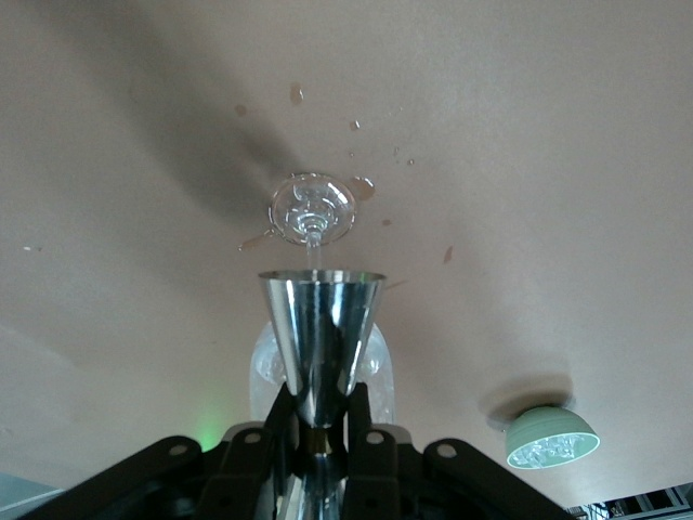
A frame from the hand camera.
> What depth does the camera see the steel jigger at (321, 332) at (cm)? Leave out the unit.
12.7
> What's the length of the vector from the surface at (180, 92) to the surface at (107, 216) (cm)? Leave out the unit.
11.9
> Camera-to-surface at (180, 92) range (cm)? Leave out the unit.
25.1
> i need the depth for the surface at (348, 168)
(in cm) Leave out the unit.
30.0
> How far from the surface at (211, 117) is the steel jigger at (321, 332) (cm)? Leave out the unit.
19.4
